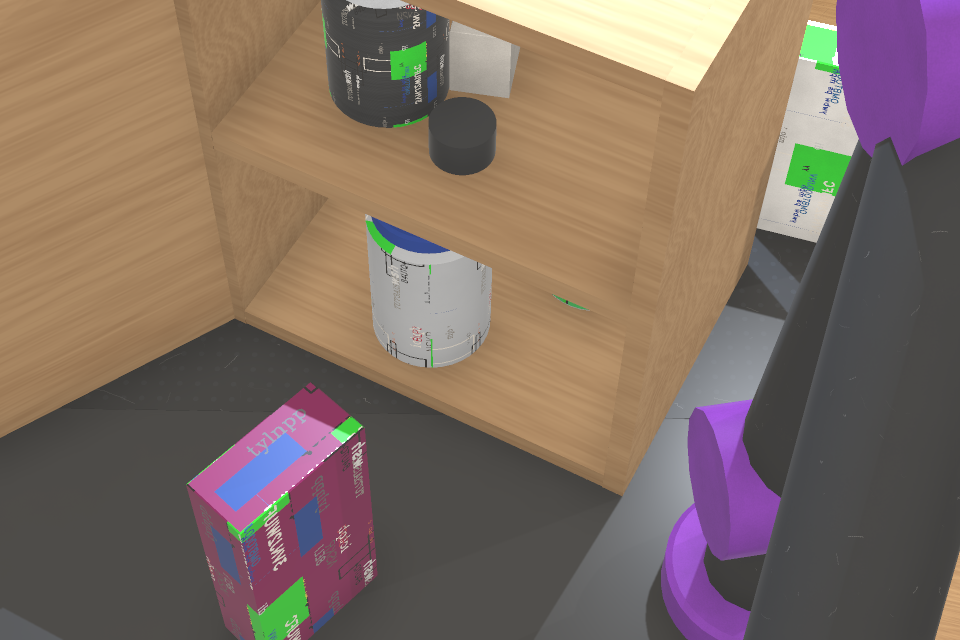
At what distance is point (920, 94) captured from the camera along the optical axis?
1.772 ft

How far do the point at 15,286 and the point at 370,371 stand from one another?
9.79 inches

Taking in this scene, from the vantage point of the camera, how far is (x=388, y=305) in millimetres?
1065

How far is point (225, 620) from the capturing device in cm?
100.8

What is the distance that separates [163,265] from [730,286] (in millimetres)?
394

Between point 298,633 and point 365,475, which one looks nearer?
point 365,475

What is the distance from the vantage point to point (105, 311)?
1.06m

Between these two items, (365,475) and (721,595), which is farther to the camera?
(721,595)

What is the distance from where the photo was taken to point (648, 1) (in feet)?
2.59

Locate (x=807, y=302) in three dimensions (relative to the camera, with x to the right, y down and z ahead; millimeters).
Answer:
(148, -8, 736)

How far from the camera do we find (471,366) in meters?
1.12

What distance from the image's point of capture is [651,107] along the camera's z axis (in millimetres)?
1002

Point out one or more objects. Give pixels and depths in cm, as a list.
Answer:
- cylinder (462, 136): 95.4 cm

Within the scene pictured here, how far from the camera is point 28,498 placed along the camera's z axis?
1.07 meters

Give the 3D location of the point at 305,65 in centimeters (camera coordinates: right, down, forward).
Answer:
(-10.9, -15.9, 101.8)

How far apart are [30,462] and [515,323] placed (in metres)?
0.34

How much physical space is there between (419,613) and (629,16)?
42.6 cm

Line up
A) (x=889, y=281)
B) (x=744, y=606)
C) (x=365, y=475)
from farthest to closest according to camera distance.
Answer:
1. (x=744, y=606)
2. (x=365, y=475)
3. (x=889, y=281)
